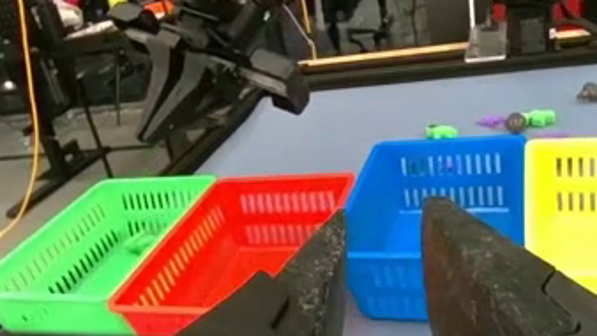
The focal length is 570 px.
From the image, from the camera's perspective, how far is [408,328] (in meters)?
0.341

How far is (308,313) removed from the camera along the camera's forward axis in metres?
0.065

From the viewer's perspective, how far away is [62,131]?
139.00 inches

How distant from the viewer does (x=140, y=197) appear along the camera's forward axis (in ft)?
1.590

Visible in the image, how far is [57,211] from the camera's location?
269.3cm

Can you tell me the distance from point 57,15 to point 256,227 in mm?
2181

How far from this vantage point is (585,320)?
0.062m

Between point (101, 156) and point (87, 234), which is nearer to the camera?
point (87, 234)

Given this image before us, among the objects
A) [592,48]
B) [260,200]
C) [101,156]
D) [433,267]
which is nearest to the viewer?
[433,267]

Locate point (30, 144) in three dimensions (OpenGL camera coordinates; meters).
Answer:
(-1.643, 0.151, -3.565)

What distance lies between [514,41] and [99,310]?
1.904ft

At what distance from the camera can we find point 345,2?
3466mm

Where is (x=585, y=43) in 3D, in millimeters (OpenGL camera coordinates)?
(359, 156, -691)

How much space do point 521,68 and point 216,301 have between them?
0.489 meters

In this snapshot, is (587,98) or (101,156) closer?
(587,98)

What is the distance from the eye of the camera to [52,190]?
9.543 feet

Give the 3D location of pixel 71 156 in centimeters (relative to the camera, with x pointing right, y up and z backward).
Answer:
(-124.3, 6.7, -318.1)

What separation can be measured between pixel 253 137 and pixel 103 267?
260mm

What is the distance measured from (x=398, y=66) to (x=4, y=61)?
6.805ft

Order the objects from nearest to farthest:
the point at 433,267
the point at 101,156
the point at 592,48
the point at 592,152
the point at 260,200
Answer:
1. the point at 433,267
2. the point at 592,152
3. the point at 260,200
4. the point at 592,48
5. the point at 101,156

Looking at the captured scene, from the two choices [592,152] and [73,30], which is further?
[73,30]

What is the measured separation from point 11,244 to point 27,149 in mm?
1255

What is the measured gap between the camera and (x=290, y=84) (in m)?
0.416
